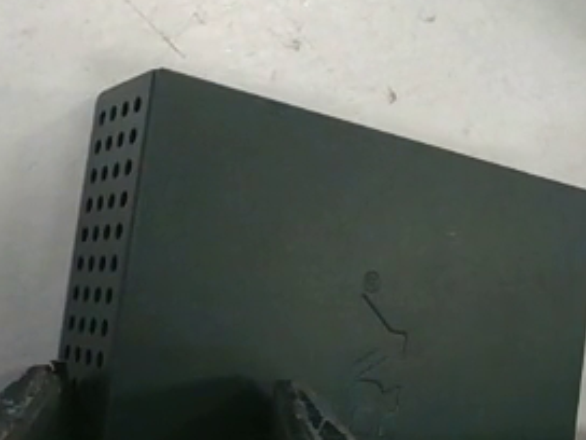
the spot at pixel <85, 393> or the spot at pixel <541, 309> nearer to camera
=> the spot at pixel <85, 393>
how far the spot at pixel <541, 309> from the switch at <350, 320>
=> approximately 4cm
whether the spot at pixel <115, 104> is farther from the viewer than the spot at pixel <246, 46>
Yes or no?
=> no
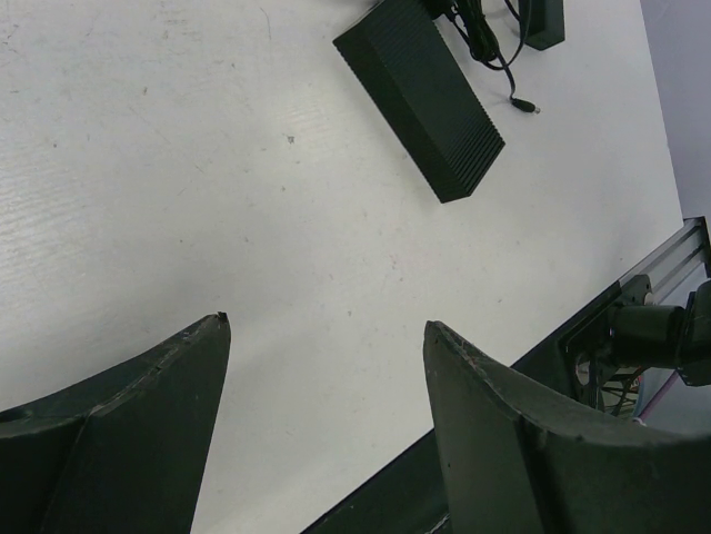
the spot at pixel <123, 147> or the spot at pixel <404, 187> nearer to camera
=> the spot at pixel <123, 147>
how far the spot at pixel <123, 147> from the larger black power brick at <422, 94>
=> approximately 19cm
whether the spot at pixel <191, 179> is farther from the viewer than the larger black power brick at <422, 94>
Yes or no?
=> no
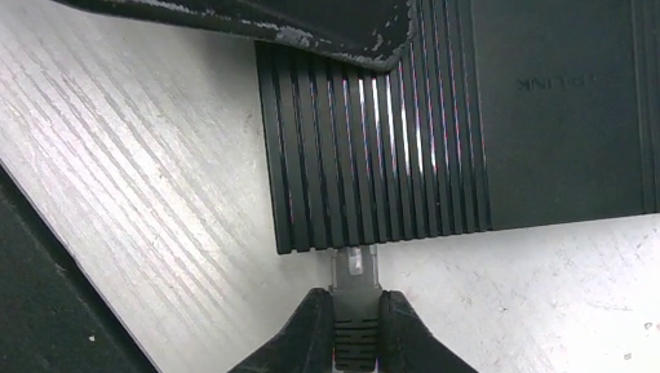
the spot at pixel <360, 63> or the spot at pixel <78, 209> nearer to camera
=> the spot at pixel <360, 63>
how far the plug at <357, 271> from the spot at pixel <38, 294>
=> approximately 8cm
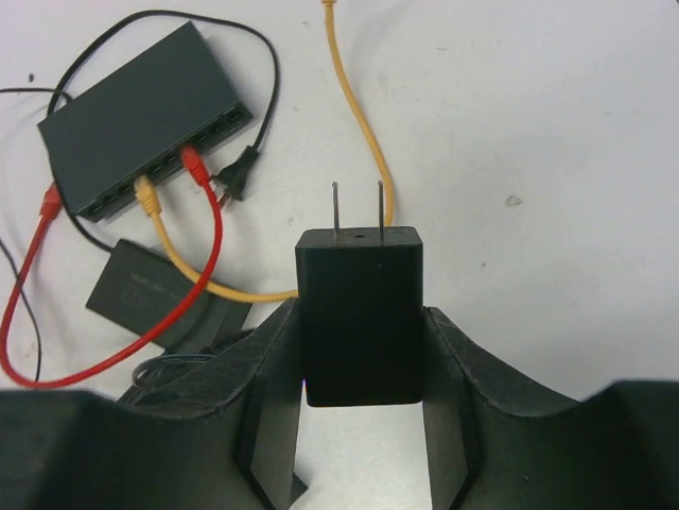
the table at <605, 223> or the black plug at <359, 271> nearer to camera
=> the black plug
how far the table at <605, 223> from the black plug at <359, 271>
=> approximately 27cm
